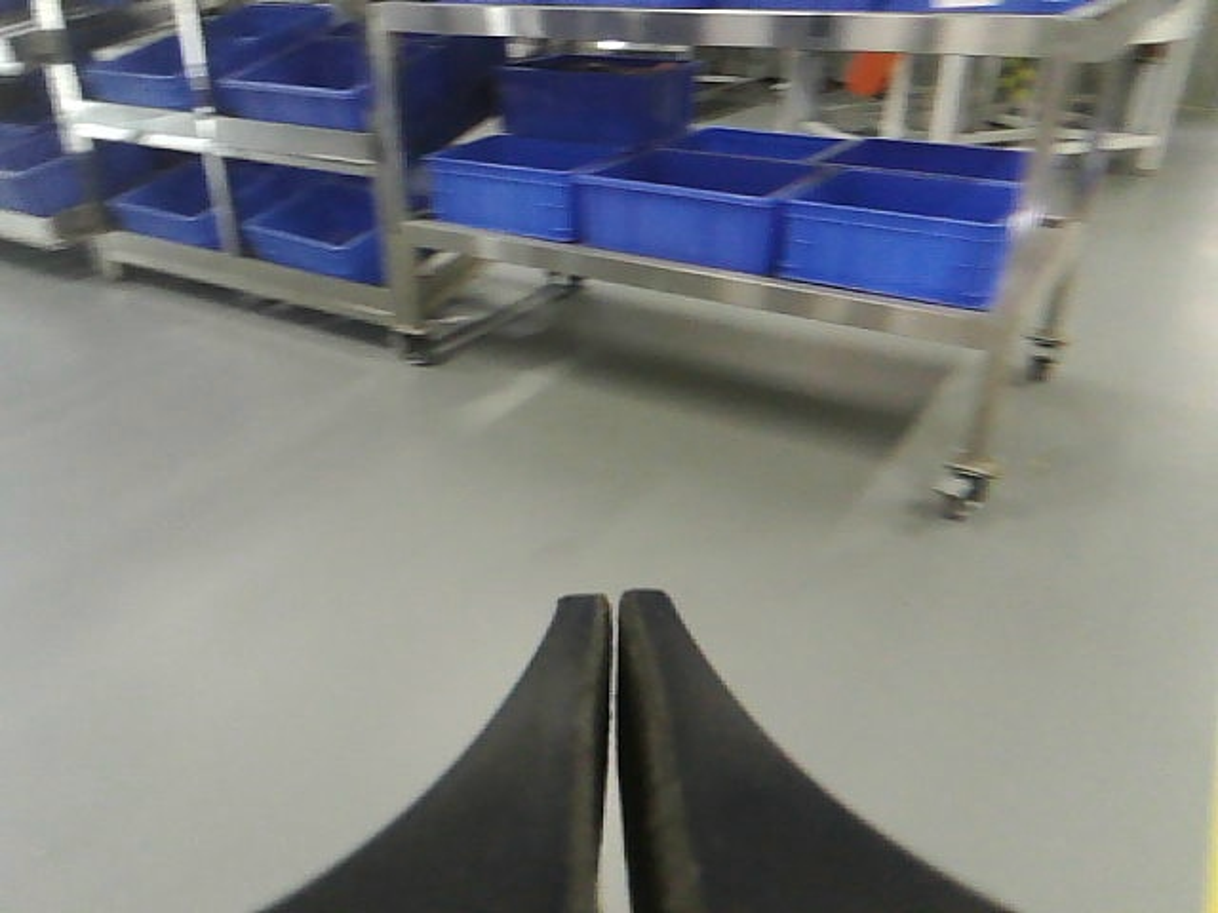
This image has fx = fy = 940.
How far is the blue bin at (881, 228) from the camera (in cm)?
175.9
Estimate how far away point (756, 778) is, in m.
0.076
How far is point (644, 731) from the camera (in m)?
0.086
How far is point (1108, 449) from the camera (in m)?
2.067
